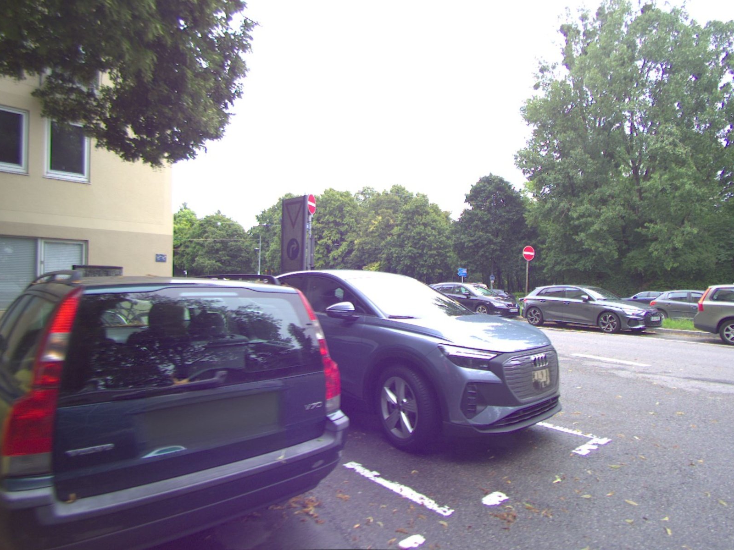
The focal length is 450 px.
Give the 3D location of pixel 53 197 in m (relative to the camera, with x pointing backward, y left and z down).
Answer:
(-10.51, 7.44, -1.77)

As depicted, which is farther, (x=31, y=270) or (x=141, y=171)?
(x=141, y=171)

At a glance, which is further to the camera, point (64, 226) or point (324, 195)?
point (324, 195)

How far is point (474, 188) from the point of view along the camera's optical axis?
56.9 meters

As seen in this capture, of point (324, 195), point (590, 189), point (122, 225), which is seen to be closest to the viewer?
point (122, 225)

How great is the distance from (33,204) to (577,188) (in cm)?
4902

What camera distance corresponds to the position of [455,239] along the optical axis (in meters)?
55.8

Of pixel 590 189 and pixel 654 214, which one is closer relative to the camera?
pixel 654 214

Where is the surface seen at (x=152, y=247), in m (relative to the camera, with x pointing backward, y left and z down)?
(-12.06, 5.81, -0.72)

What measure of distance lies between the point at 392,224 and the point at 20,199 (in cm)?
6296

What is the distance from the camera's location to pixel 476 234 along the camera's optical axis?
179 feet

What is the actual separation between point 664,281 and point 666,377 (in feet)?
141

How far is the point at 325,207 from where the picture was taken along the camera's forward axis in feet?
252

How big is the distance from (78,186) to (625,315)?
15.3m

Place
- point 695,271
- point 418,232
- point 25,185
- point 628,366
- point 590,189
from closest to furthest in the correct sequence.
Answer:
point 628,366 → point 25,185 → point 695,271 → point 590,189 → point 418,232

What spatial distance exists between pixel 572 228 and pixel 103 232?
4535cm

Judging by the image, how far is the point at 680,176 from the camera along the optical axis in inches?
1487

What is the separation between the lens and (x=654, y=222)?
40.3 meters

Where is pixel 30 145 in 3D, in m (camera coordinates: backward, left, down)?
(-10.23, 7.79, -2.89)

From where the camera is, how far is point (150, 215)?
39.4ft

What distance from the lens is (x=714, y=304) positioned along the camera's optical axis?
11922 millimetres

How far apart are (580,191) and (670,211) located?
382 inches

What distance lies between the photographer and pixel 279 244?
853 centimetres
